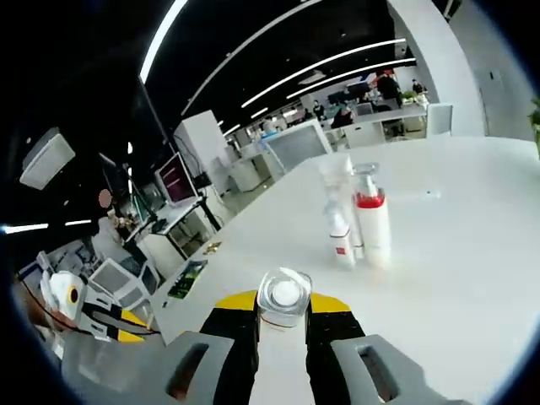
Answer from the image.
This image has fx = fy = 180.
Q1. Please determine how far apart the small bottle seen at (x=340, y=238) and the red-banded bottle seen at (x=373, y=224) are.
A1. 5 centimetres

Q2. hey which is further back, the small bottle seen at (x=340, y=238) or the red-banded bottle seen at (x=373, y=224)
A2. the small bottle

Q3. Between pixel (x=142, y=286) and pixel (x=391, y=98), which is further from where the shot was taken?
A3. pixel (x=391, y=98)

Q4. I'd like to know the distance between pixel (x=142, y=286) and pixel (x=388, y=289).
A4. 169 centimetres

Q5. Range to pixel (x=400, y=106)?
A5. 264 centimetres

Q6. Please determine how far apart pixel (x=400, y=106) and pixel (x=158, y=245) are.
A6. 466 centimetres

